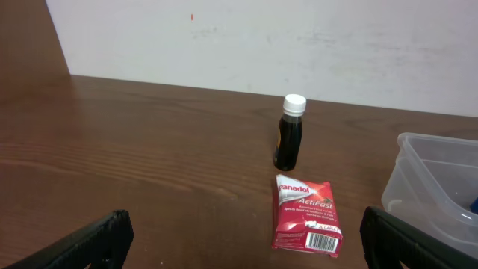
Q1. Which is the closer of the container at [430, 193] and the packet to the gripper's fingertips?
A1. The packet.

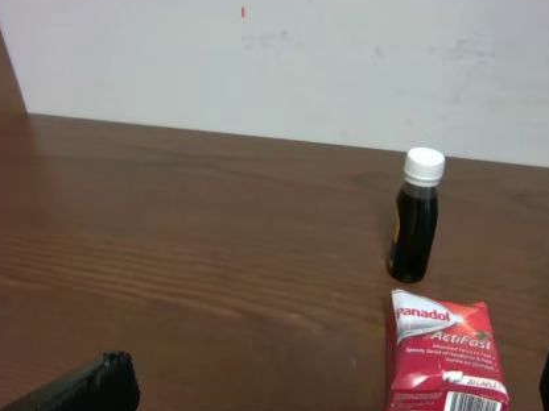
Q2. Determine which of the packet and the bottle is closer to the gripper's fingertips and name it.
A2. The packet.

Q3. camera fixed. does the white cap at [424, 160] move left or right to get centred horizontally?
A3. Left.

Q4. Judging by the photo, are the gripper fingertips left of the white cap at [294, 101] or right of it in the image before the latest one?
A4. Left.

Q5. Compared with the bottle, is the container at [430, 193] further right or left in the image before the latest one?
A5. Right.

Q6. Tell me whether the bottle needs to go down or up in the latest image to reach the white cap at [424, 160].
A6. Up.

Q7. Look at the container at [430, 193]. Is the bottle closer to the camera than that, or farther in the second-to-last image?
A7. Farther.

